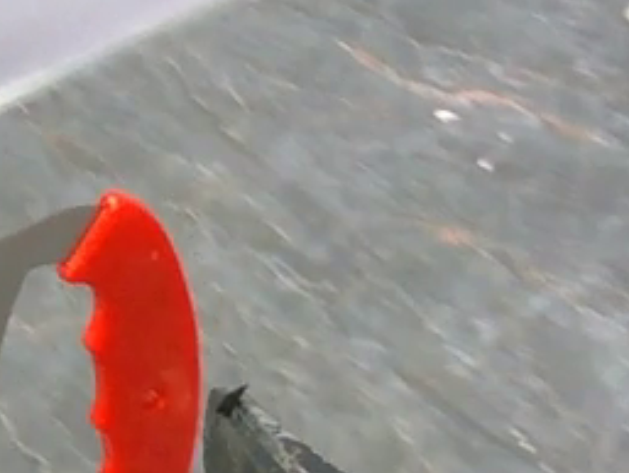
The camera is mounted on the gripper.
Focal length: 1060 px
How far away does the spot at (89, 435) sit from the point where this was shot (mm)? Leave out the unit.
539
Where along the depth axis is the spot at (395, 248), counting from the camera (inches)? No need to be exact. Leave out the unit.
24
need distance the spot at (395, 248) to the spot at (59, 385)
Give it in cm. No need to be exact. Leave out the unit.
20
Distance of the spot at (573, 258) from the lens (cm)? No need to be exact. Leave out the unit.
59
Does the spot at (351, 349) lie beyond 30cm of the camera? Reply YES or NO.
YES.
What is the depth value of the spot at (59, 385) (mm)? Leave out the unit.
561
